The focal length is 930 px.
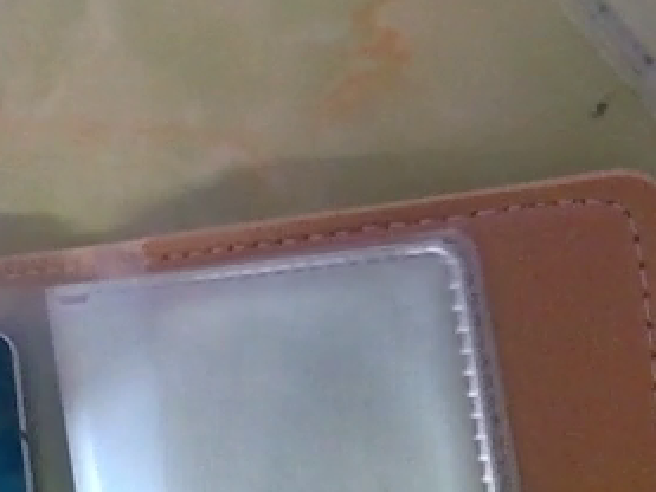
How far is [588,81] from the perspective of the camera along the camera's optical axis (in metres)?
0.093

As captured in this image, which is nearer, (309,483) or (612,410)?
(612,410)

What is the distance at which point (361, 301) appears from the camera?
0.110m

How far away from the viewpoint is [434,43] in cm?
10.2

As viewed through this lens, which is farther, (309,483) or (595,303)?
(309,483)

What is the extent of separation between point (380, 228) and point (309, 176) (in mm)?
11

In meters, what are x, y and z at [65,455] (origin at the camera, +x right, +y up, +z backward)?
(-0.039, -0.031, -0.135)

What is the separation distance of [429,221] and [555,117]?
0.70 inches

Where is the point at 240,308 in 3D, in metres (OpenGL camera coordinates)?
(-0.011, -0.008, -0.118)

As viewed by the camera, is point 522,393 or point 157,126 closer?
point 522,393

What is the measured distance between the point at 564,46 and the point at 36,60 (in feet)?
0.255

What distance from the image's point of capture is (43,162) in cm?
13.4

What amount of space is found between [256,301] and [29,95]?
49mm

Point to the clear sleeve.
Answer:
[297,483]

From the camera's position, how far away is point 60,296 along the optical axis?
13.2cm

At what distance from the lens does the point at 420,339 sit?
105 mm

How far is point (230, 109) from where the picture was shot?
11.6 centimetres

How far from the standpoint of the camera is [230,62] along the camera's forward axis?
11.6 centimetres
